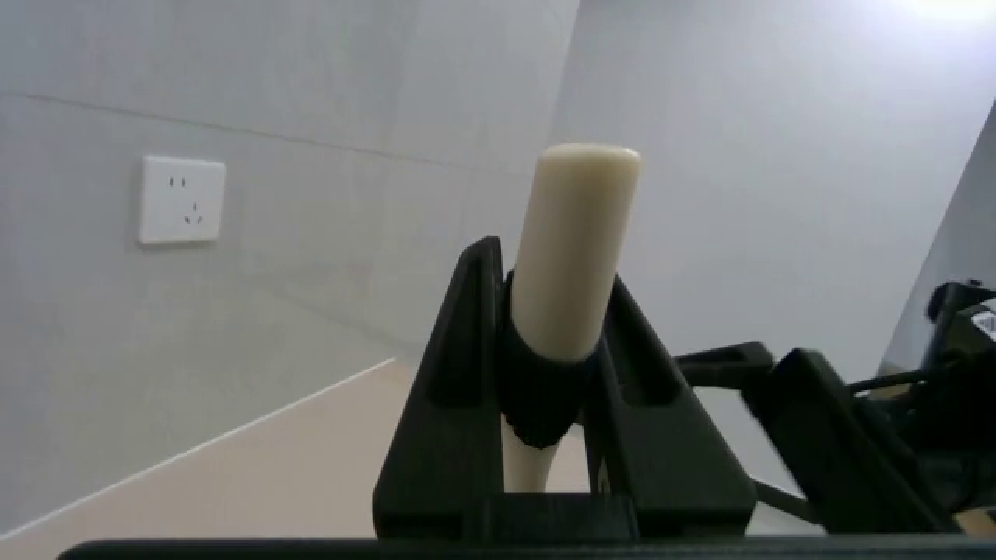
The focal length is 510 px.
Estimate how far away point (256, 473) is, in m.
0.624
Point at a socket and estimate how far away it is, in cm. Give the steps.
Position in the image: (182, 199)
Endpoints: (178, 244), (184, 159)
Size in pixels = √((184 - 178)² + (244 - 159)²) = 85 px
Actual size ≈ 9.0 cm
Depth = focal length × actual size / size in pixels = 510 × 9.0 / 85 = 54.0 cm
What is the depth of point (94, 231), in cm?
45.7
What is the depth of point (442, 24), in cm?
86.0
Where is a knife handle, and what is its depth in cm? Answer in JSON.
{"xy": [573, 234], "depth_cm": 6.8}
